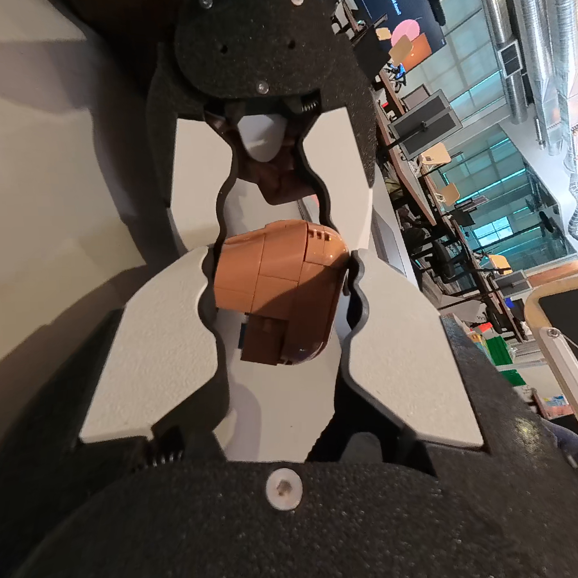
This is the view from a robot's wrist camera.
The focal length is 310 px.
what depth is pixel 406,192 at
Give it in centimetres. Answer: 241.3 centimeters from the camera.
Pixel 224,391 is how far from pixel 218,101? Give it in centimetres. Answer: Somewhere around 13.3 centimeters.
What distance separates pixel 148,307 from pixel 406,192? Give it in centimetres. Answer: That's roughly 262.2 centimeters.
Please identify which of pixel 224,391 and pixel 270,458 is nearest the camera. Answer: Pretty sure it's pixel 224,391.
